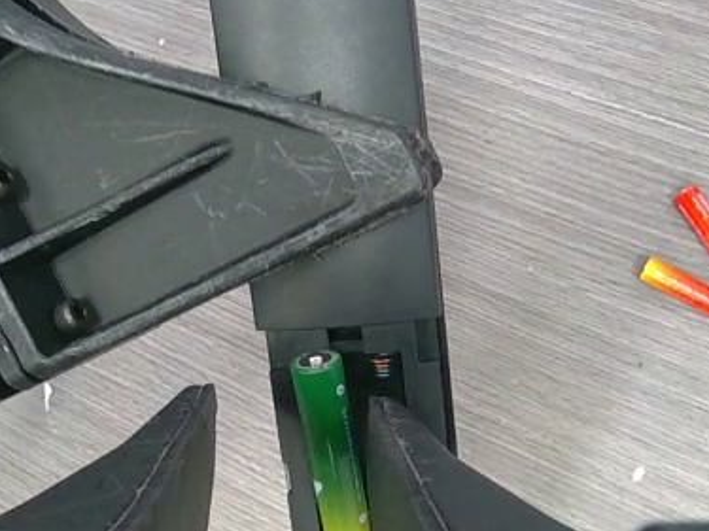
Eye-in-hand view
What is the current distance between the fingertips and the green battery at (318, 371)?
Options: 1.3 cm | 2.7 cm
1.3 cm
